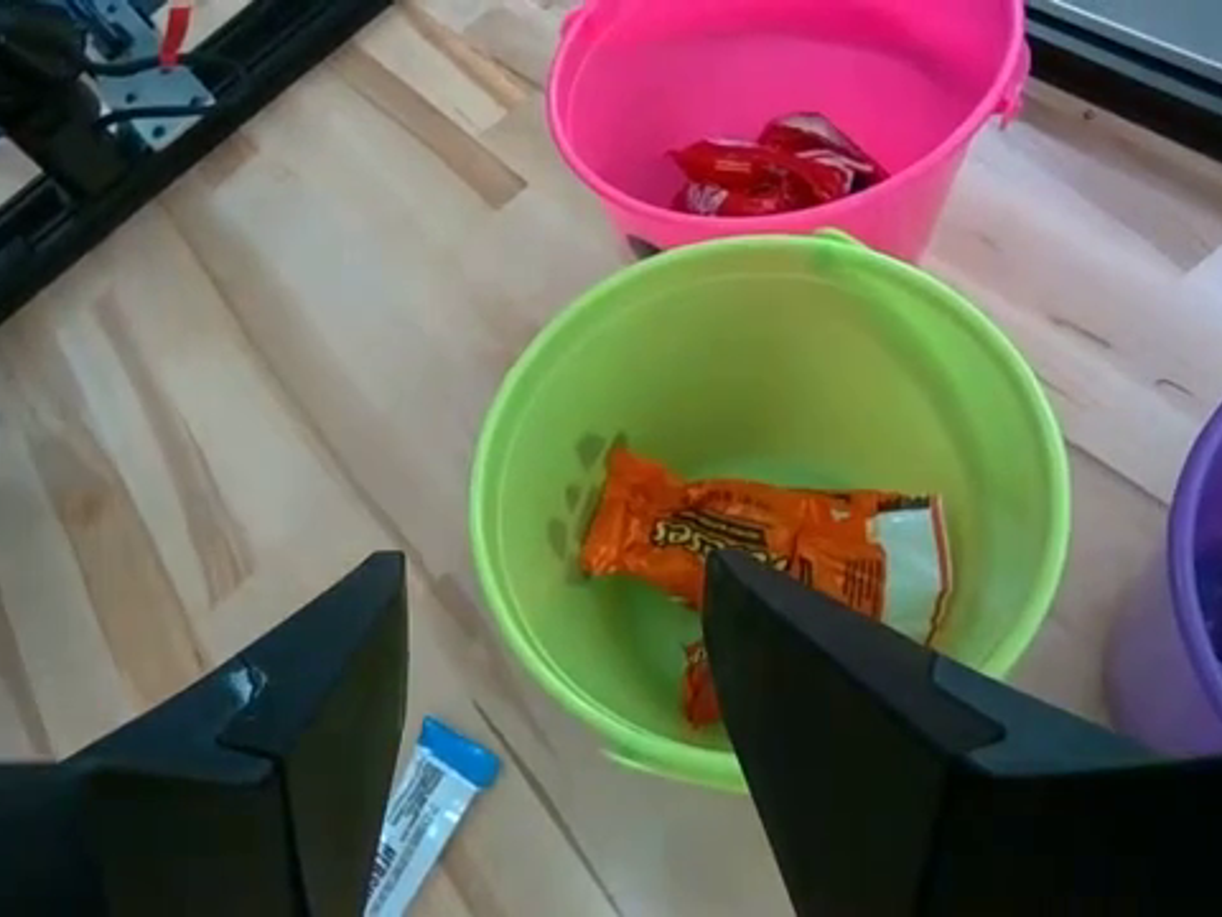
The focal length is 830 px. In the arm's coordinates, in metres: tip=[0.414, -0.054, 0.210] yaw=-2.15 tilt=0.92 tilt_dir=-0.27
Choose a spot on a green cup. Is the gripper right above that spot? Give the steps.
Green cup: at (785, 370)
Where the gripper would land: (758, 788)
Gap right in the picture: about 0.033 m
Gap up in the picture: about 0.121 m
Picture right, in the arm's axes = (cos(yaw), sin(yaw)) = (cos(-2.15), sin(-2.15)) = (-0.547, -0.837)
Picture up, in the arm's axes = (-sin(yaw), cos(yaw)) = (0.837, -0.547)
Move = gap right * picture right + gap up * picture up = 0.033 * (-0.547, -0.837) + 0.121 * (0.837, -0.547) = (0.083, -0.094) m
New position = tip + move = (0.414, -0.054) + (0.083, -0.094) = (0.497, -0.148) m
Distance to move = sqrt(0.083^2 + (-0.094)^2) = 0.125 m
Lined up (within 0.02 m)? 0.125 >= 0.02, so no
